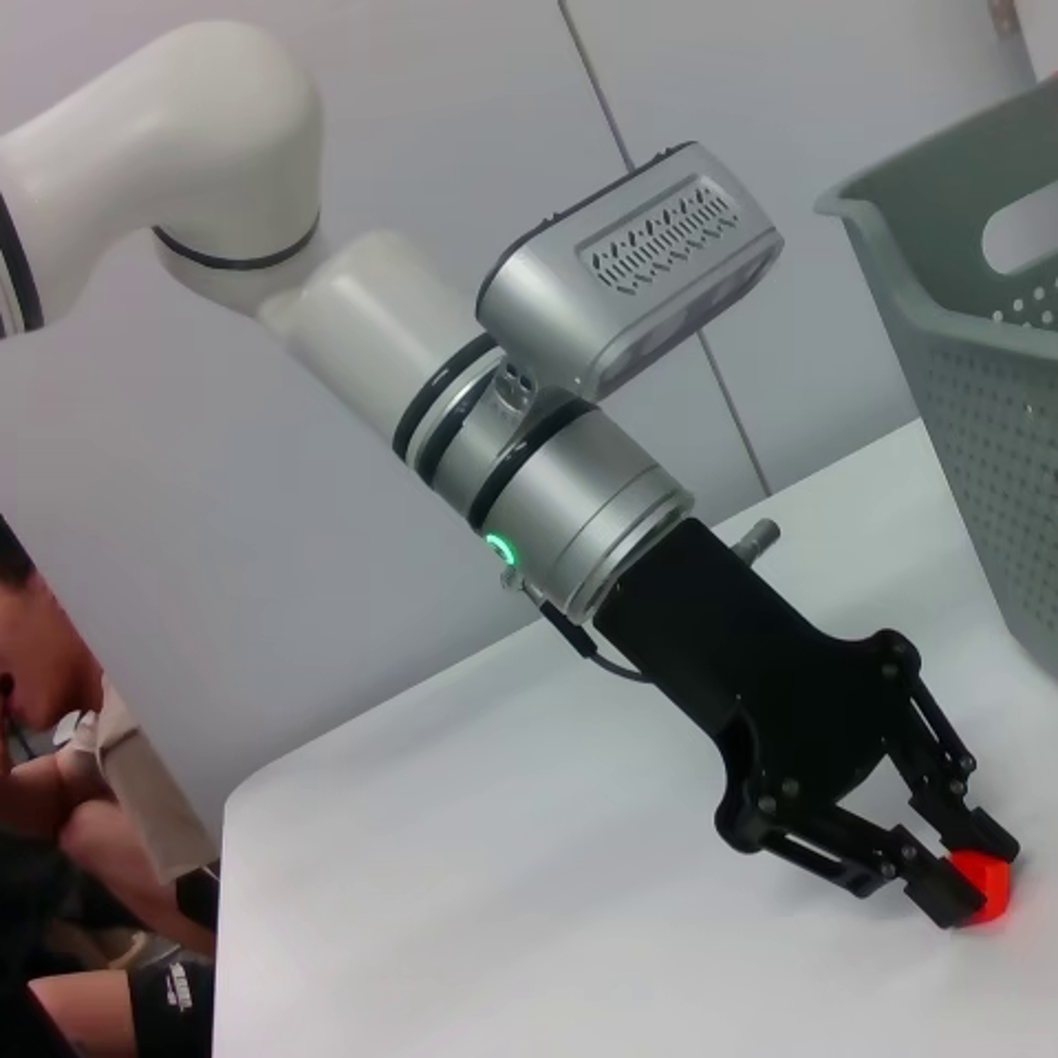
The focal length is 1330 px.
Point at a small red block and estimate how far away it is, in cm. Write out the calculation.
Location: (984, 887)
Edge pixels: (976, 852), (996, 917)
Size in the image = sqrt((996 - 976)^2 + (917 - 852)^2) = 68 px
True size ≈ 2.0 cm
Distance from the camera = focal length * true size / size in the image = 1330 * 2.0 / 68 = 39.1 cm
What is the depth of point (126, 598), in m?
0.754
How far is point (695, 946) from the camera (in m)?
0.463
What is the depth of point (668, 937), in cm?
47.2
